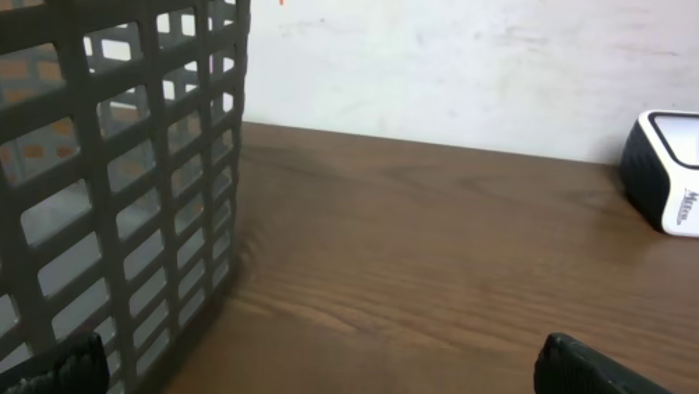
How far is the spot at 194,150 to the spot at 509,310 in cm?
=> 26.7
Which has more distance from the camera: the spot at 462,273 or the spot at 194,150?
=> spot at 462,273
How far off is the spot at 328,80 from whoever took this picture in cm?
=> 60.5
